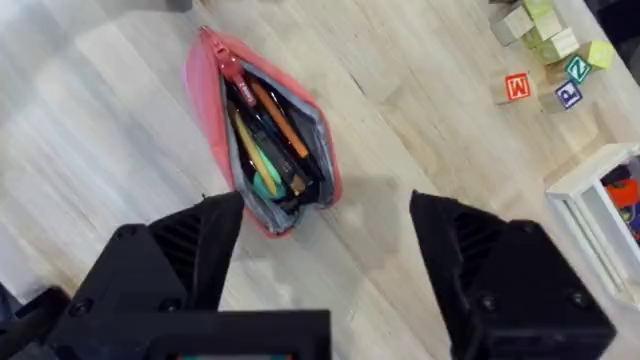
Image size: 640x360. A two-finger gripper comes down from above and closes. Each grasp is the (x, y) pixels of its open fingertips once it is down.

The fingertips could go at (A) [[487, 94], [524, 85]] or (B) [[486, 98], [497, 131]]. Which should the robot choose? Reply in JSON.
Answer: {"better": "A", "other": "slips"}

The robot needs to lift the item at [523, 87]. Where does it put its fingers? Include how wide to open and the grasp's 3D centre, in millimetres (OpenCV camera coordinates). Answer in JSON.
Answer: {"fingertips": [[499, 63], [516, 114]], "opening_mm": 68, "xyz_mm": [232, -108, 463]}

